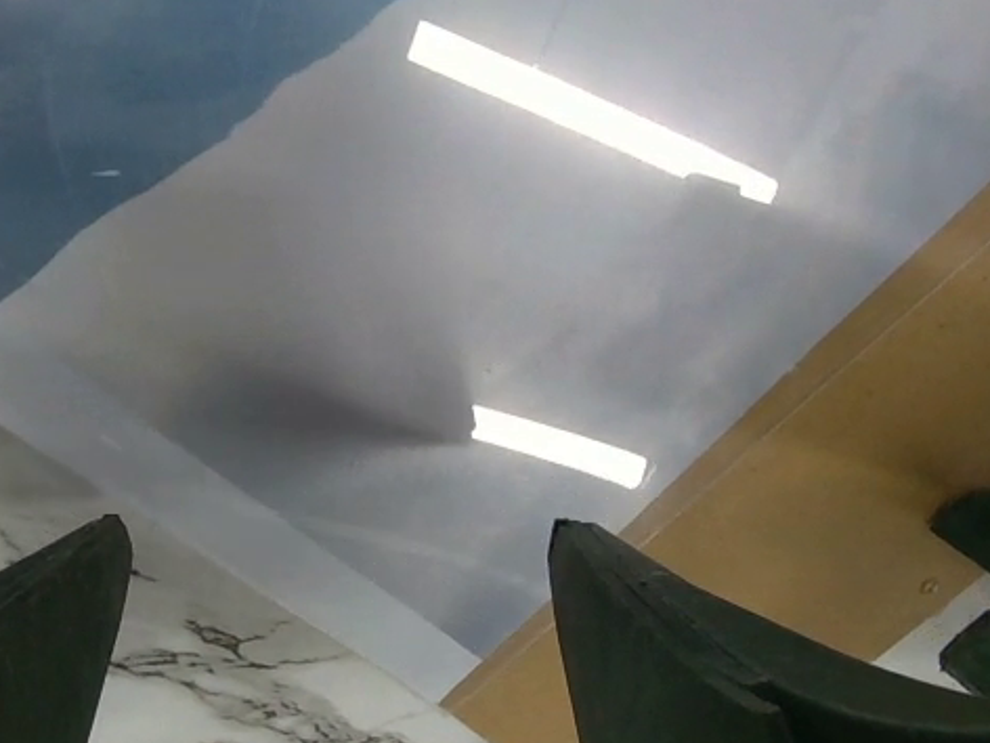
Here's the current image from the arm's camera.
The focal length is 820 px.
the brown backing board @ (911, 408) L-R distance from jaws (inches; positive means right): 5.4
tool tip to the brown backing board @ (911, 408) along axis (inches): 2.0
